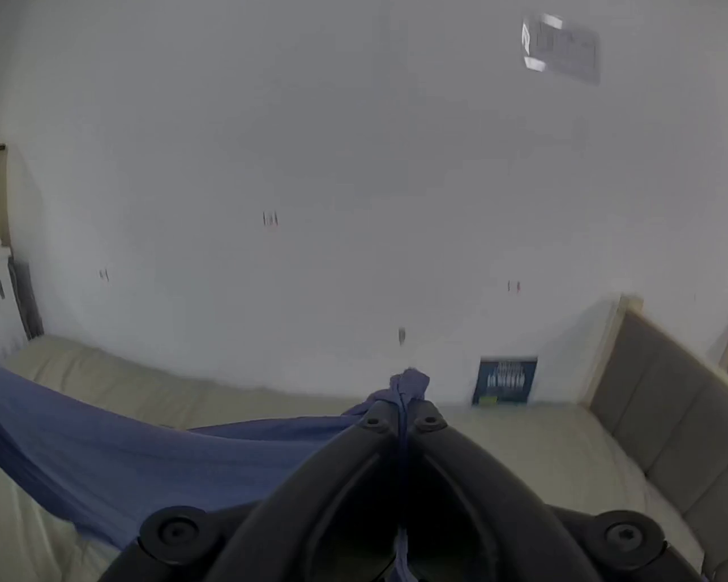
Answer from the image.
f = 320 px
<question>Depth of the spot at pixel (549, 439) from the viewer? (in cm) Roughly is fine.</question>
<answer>Its depth is about 65 cm.</answer>
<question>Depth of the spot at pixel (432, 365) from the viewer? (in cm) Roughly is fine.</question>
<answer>Its depth is about 83 cm.</answer>
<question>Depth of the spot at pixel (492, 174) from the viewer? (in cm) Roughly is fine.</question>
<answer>Its depth is about 65 cm.</answer>
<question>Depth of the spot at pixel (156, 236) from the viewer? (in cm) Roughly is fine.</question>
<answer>Its depth is about 76 cm.</answer>
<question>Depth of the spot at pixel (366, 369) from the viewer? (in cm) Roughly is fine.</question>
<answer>Its depth is about 85 cm.</answer>
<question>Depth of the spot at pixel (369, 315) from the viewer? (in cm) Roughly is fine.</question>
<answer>Its depth is about 79 cm.</answer>
